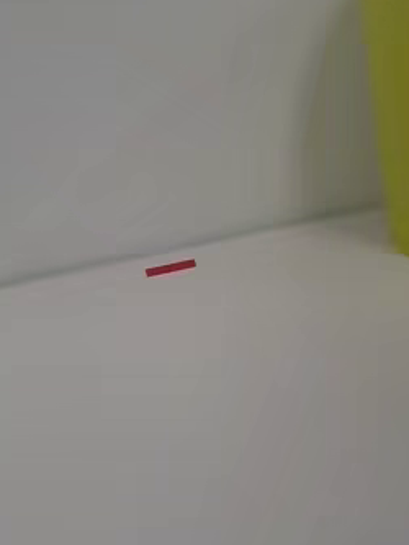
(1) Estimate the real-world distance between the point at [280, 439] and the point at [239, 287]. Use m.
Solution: 0.205 metres
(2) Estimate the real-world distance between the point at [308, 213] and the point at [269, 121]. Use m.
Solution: 0.096 metres
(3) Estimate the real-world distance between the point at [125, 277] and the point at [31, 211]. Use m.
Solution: 0.103 metres
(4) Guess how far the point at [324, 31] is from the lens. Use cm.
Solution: 56.1 centimetres
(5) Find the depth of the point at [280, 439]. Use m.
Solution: 0.346 metres
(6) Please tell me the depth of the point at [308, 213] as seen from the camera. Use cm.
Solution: 62.9 centimetres
